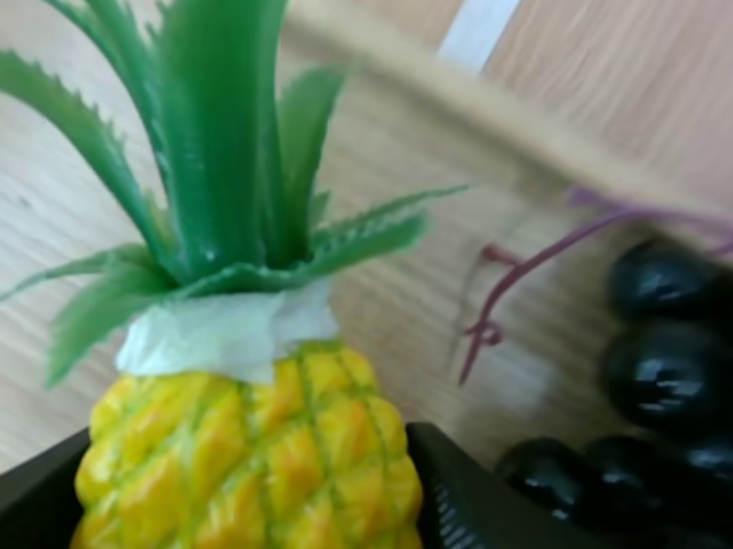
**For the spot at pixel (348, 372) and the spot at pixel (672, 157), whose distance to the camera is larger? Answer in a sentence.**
It would be the spot at pixel (672, 157).

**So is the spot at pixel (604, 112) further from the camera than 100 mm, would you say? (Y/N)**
Y

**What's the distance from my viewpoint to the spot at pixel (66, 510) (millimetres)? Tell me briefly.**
About 88 mm from the camera.

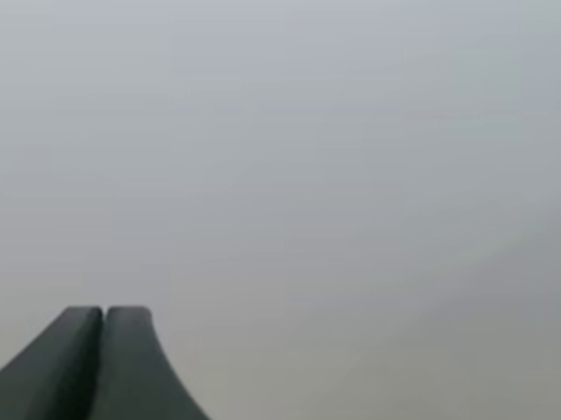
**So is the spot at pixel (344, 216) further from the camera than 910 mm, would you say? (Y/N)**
N

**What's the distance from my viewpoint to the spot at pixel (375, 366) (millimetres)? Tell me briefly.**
About 571 mm from the camera.

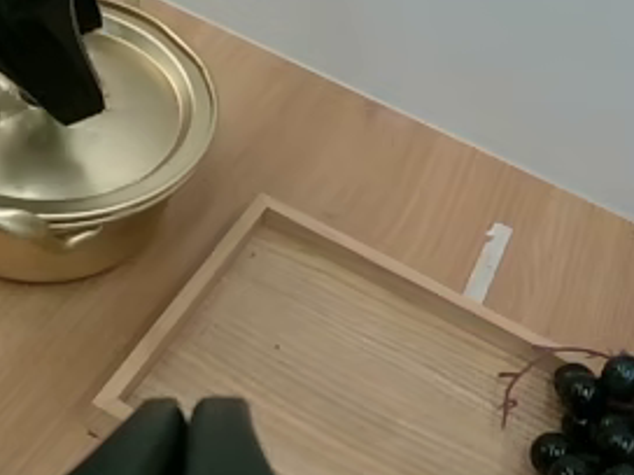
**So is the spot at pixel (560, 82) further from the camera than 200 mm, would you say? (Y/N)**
Y

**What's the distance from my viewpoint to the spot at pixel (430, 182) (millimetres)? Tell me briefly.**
About 571 mm from the camera.

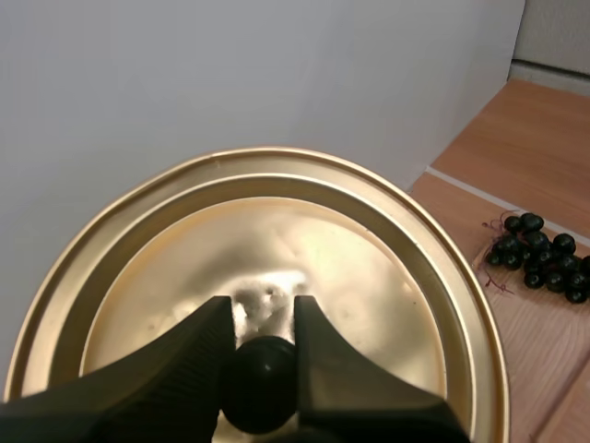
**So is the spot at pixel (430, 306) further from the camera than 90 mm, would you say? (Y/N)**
Y

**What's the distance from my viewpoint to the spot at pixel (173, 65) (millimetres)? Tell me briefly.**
About 221 mm from the camera.

